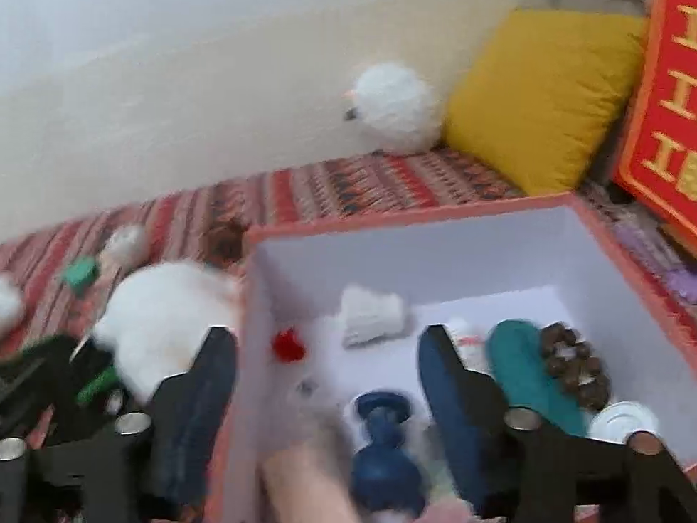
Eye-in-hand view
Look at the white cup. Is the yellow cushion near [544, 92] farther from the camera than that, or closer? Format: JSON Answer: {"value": "farther"}
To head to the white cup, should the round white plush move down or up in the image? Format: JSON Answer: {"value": "down"}
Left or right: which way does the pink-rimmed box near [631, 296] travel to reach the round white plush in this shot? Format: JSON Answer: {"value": "left"}
